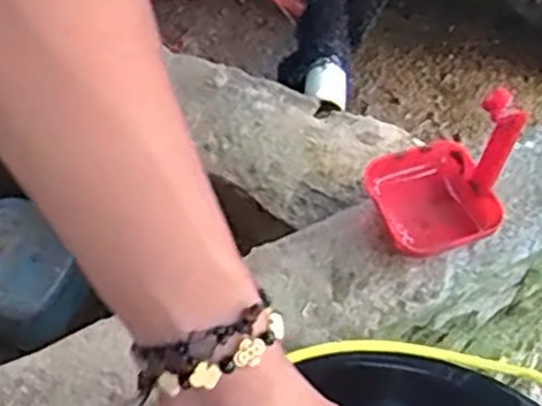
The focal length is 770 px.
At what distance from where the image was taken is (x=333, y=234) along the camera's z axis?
0.438 m

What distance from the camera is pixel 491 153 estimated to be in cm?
41.3

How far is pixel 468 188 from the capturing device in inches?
17.37

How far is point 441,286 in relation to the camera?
42.2 cm

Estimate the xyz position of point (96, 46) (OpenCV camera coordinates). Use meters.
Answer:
(-0.055, -0.049, 0.244)

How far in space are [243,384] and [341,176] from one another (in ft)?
0.903

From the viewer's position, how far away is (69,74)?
0.795 ft

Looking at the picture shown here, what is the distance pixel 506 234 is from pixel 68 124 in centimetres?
27.1

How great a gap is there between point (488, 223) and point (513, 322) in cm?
14.6

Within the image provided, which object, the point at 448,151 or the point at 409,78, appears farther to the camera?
the point at 409,78

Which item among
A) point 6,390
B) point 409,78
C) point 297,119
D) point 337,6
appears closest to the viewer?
point 6,390

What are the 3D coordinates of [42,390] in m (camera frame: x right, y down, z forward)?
(-0.117, 0.096, 0.397)

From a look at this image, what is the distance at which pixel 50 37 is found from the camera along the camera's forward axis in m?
0.236

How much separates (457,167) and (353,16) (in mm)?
243

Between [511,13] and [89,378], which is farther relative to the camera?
[511,13]

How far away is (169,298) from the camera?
0.920ft

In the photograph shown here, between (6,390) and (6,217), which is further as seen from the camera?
(6,217)

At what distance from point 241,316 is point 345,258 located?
0.149 metres

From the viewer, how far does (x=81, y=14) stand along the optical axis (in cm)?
23.8

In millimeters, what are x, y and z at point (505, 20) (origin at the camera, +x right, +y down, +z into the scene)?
(252, -196, 828)

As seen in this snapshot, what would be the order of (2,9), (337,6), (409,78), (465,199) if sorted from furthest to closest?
(409,78) > (337,6) > (465,199) > (2,9)

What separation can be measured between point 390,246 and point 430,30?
499 millimetres

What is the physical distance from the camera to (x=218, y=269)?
28.2 centimetres
